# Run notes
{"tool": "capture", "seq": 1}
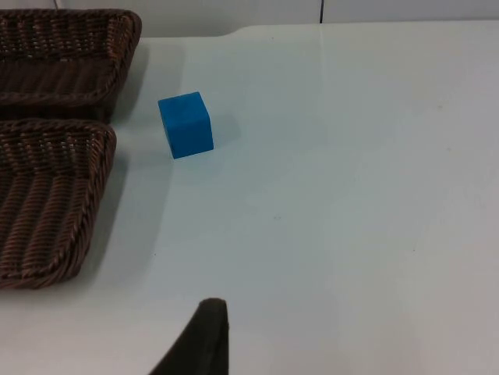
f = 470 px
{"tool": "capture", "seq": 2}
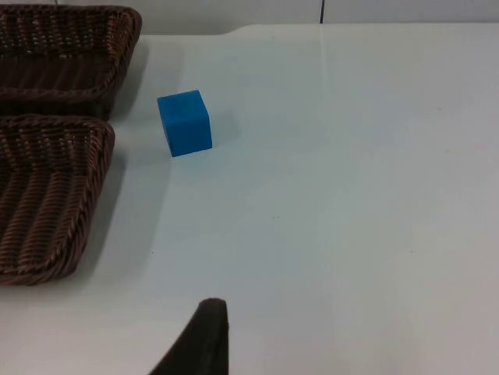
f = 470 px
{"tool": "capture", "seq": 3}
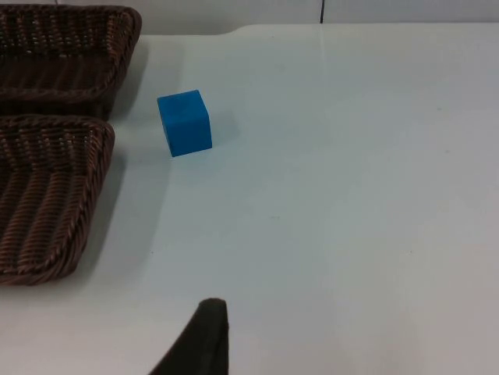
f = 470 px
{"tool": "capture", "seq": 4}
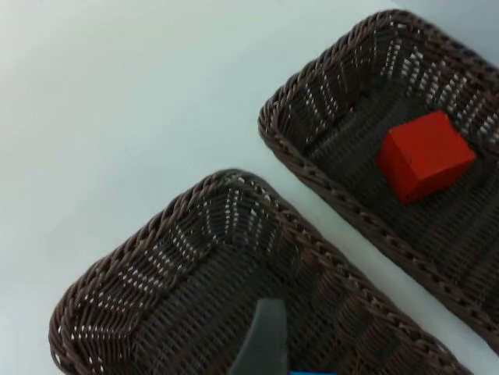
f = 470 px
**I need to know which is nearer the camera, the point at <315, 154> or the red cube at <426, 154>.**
the red cube at <426, 154>

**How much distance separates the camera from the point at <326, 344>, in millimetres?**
367 mm

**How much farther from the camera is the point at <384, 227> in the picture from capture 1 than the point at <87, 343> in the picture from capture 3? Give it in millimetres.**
69 mm

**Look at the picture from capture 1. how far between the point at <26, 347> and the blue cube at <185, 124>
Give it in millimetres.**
263 mm

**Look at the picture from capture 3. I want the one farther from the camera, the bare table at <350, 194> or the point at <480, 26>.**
the point at <480, 26>

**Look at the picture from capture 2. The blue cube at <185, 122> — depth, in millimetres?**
514 mm

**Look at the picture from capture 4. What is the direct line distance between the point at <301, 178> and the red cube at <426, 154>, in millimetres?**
98 mm

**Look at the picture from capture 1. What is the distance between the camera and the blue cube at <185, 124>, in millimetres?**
515 mm

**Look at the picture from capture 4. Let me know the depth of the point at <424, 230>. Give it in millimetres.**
402 mm

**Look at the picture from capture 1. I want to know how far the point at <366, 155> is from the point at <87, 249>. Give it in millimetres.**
314 mm

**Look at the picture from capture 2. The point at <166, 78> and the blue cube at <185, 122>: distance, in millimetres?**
160 mm

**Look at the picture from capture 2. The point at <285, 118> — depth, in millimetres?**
586 mm

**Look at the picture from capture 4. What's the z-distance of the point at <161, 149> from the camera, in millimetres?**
453 mm

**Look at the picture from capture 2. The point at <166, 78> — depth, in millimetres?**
645 mm

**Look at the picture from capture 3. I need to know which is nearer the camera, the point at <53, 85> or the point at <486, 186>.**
the point at <486, 186>

